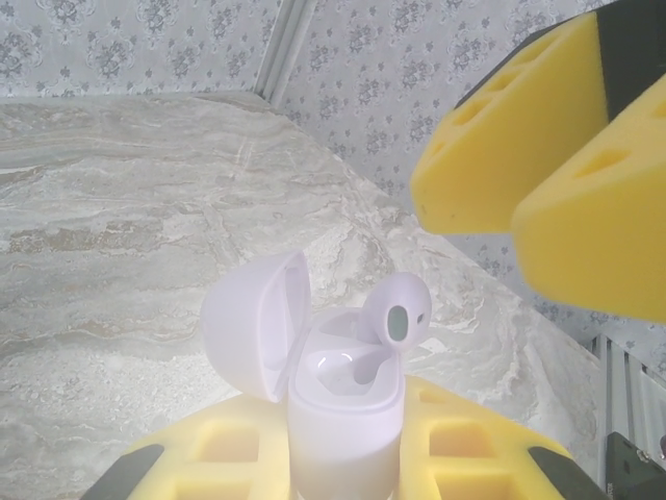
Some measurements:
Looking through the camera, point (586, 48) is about 8.9 cm away.
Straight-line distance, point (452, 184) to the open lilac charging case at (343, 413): 5.9 cm.
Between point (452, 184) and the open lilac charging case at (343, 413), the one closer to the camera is the open lilac charging case at (343, 413).
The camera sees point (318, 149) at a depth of 67.8 cm.
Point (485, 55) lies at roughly 58.9 cm from the camera.
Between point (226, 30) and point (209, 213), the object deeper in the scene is point (226, 30).
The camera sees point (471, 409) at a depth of 6.9 cm.
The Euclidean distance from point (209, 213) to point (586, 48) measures 40.0 cm.
